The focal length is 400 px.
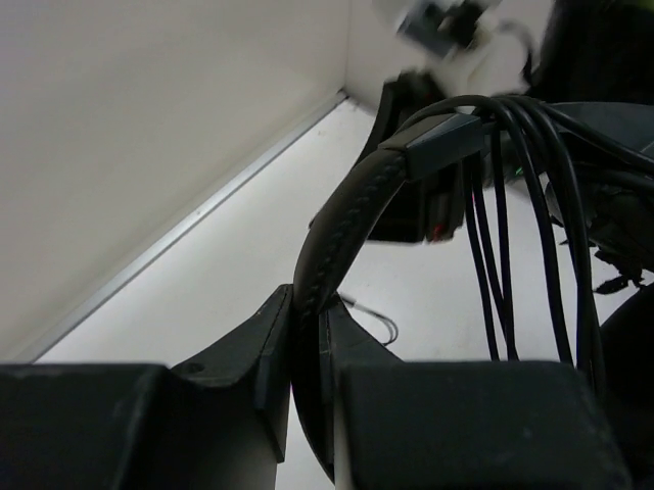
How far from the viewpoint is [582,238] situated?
0.354ft

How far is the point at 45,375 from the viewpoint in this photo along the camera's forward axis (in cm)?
3.4

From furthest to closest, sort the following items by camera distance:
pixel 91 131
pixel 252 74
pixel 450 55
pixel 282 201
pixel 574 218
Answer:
pixel 282 201 → pixel 252 74 → pixel 91 131 → pixel 450 55 → pixel 574 218

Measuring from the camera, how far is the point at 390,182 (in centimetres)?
10.8

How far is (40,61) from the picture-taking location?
399mm

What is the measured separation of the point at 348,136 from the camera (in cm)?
81.4

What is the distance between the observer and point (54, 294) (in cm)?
59.3

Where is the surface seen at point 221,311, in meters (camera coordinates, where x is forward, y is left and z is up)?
(0.618, 0.168, -0.095)

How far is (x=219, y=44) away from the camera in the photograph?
0.56 meters

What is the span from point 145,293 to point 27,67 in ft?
1.13

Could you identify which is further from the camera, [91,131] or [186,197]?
[186,197]

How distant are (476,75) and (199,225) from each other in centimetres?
57.0

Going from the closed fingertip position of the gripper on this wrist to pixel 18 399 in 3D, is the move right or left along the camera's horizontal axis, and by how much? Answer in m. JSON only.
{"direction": "left", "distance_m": 0.019}

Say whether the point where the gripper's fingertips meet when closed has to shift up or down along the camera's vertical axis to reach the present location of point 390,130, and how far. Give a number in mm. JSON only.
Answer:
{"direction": "up", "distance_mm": 92}

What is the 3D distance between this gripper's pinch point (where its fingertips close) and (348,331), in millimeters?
53

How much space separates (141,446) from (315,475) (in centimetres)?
55.5

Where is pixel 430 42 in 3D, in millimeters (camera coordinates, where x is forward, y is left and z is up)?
(199, -51, 104)

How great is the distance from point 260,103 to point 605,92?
59.7cm

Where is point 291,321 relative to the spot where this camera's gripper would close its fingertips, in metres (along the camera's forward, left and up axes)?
(-0.039, 0.005, -0.003)

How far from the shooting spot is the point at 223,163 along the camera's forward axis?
0.72 metres

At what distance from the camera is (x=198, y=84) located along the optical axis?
1.884ft

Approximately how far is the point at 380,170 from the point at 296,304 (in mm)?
44

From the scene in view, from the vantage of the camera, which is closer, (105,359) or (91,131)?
(91,131)

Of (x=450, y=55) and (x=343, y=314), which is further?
(x=450, y=55)

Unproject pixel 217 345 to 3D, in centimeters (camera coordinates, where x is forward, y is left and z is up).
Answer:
(8.9, 2.5, -2.1)

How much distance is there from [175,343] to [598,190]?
584 mm

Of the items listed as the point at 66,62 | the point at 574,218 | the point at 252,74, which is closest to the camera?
the point at 574,218
